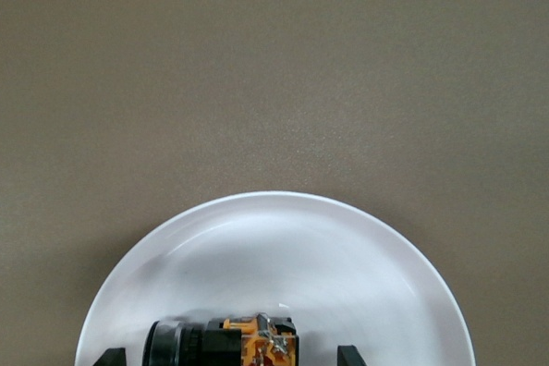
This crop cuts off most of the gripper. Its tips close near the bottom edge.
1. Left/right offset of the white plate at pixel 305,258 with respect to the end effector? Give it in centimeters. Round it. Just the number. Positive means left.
-4
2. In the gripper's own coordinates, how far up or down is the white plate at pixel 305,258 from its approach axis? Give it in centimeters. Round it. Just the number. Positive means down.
-4
